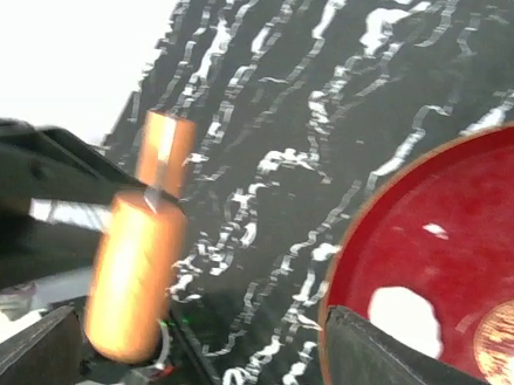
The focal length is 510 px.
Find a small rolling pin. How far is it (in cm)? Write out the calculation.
Pixel: (139, 251)
Opposite edges: (107, 229), (182, 249)
Size in pixels = √((182 − 107)² + (249 − 229)²) = 78 px
Actual size ≈ 2.9 cm
Distance = focal length × actual size ÷ size in pixels = 510 × 2.9 ÷ 78 = 19.0 cm
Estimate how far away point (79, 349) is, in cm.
14.7
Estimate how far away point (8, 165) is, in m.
0.198
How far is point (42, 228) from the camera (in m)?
0.250
